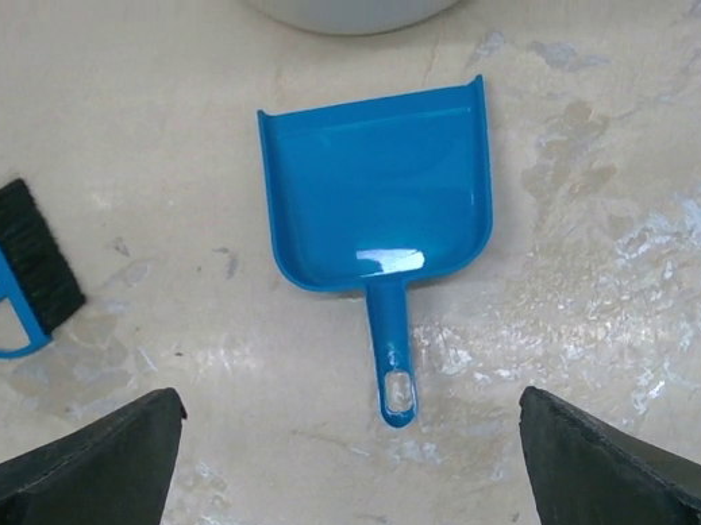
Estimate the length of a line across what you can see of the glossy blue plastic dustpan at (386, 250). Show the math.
Physical size ≈ 18.3 cm
Edge pixels: (370, 100), (406, 424)
Size in the image = √((406 − 370)² + (424 − 100)²) = 326 px
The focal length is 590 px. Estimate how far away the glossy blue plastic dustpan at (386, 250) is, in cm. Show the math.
Depth = focal length × physical size / size in the image = 590 × 18.3 / 326 = 33.1 cm
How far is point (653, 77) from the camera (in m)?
0.311
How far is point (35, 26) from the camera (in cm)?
37.6
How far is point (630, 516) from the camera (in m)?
0.090
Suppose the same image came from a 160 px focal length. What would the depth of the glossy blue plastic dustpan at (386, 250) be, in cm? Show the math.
Depth = focal length × physical size / size in the image = 160 × 18.3 / 326 = 9.0 cm
